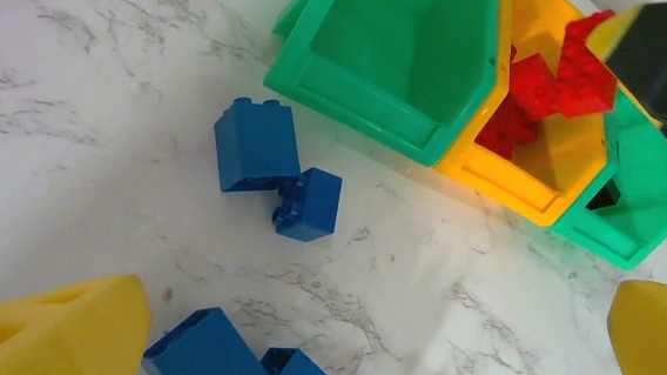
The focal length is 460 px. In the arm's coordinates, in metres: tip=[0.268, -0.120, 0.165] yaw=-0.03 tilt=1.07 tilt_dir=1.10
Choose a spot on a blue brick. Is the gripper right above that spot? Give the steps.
Blue brick: at (254, 133)
Going straight down, the gripper lands at: (191, 322)
Gap right in the picture ≈ 0.014 m
Gap up in the picture ≈ 0.088 m
Picture right, in the arm's axes = (cos(yaw), sin(yaw)) = (cos(-0.03), sin(-0.03)) = (1.000, -0.030)
Picture up, in the arm's axes = (-sin(yaw), cos(yaw)) = (0.030, 1.000)
Move = gap right × picture right + gap up × picture up = 0.014 × (1.000, -0.030) + 0.088 × (0.030, 1.000) = (0.017, 0.088) m
Target = tip + move = (0.268, -0.120) + (0.017, 0.088) = (0.285, -0.032) m
Length of the move = √(0.017² + 0.088²) = 0.090 m
Lined up (within 0.02 m)? 0.090 ≥ 0.02, so no
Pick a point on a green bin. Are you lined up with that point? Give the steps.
Green bin: at (390, 25)
Going straight down, the gripper lands at: (191, 322)
Gap right in the picture ≈ 0.120 m
Gap up in the picture ≈ 0.224 m
Picture right, in the arm's axes = (cos(yaw), sin(yaw)) = (cos(-0.03), sin(-0.03)) = (1.000, -0.030)
Picture up, in the arm's axes = (-sin(yaw), cos(yaw)) = (0.030, 1.000)
Move = gap right × picture right + gap up × picture up = 0.120 × (1.000, -0.030) + 0.224 × (0.030, 1.000) = (0.127, 0.220) m
Target = tip + move = (0.268, -0.120) + (0.127, 0.220) = (0.395, 0.100) m
Length of the move = √(0.127² + 0.220²) = 0.254 m
Lined up (within 0.02 m)? 0.254 ≥ 0.02, so no
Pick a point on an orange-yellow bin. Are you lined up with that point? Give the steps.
Orange-yellow bin: at (552, 171)
Going straight down, the gripper lands at: (191, 322)
Gap right in the picture ≈ 0.252 m
Gap up in the picture ≈ 0.124 m
Picture right, in the arm's axes = (cos(yaw), sin(yaw)) = (cos(-0.03), sin(-0.03)) = (1.000, -0.030)
Picture up, in the arm's axes = (-sin(yaw), cos(yaw)) = (0.030, 1.000)
Move = gap right × picture right + gap up × picture up = 0.252 × (1.000, -0.030) + 0.124 × (0.030, 1.000) = (0.256, 0.116) m
Target = tip + move = (0.268, -0.120) + (0.256, 0.116) = (0.524, -0.004) m
Length of the move = √(0.256² + 0.116²) = 0.281 m
Lined up (within 0.02 m)? 0.281 ≥ 0.02, so no
